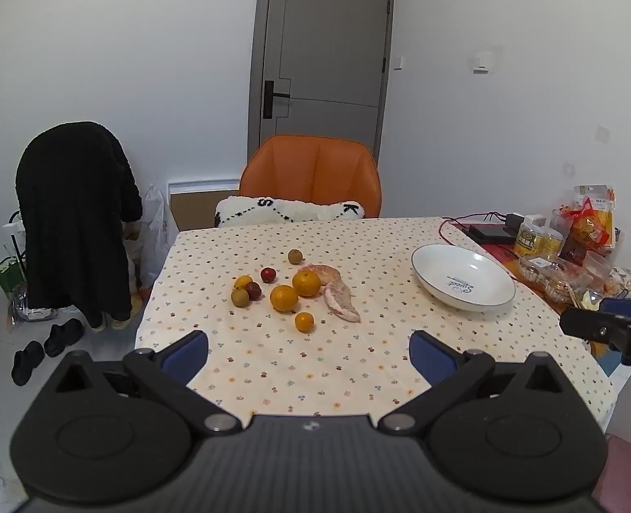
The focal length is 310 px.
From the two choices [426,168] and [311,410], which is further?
[426,168]

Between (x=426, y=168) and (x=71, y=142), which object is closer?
(x=71, y=142)

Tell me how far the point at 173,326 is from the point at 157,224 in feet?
4.332

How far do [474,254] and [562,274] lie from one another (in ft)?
0.719

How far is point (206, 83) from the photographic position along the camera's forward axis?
1451 millimetres

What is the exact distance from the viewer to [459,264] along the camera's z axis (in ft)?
1.866

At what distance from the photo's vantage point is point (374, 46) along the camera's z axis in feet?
5.293

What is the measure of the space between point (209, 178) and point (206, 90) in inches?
21.13

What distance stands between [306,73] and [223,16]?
621mm

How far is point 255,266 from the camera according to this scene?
530mm

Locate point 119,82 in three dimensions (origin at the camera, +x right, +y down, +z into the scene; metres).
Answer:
(-1.102, -0.992, 1.248)

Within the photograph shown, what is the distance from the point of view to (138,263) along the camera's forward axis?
4.937 feet

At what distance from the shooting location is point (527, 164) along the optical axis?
938 mm

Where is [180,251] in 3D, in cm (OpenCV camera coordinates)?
(-26.2, -1.0, 55.3)

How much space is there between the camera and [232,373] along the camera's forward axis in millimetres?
321

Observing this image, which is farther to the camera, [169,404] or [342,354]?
[342,354]

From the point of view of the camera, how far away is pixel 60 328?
109.8 centimetres

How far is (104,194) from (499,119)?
62.56 inches

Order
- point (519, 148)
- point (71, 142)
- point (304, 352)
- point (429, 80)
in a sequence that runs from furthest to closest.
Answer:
point (429, 80) > point (519, 148) > point (71, 142) > point (304, 352)

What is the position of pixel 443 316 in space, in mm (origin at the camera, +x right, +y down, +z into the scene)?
(201, 94, 446)

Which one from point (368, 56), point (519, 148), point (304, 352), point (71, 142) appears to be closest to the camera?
point (304, 352)

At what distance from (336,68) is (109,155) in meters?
1.397

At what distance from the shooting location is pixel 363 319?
1.409 feet
